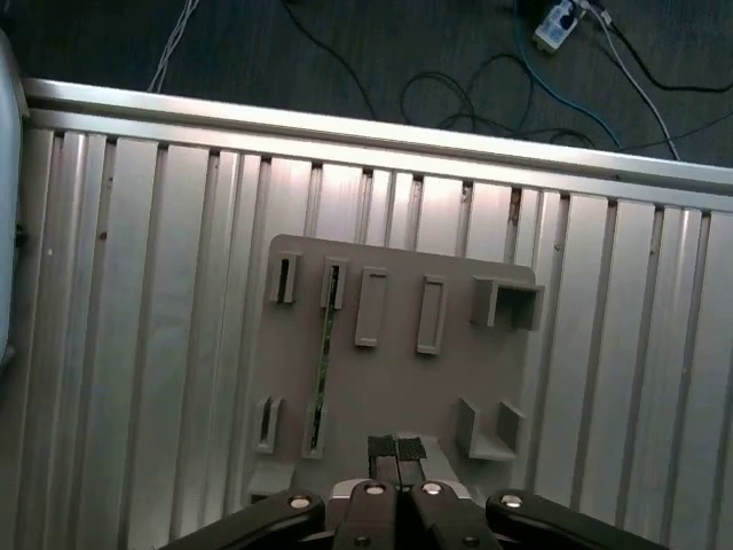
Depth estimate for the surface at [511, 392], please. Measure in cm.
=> 35.5 cm
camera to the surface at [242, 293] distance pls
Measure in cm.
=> 35.2 cm
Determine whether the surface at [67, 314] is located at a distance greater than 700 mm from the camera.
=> No
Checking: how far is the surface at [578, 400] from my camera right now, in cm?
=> 36.4 cm
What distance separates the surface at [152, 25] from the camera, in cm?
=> 116.0 cm
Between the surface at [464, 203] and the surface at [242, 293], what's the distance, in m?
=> 0.189 m
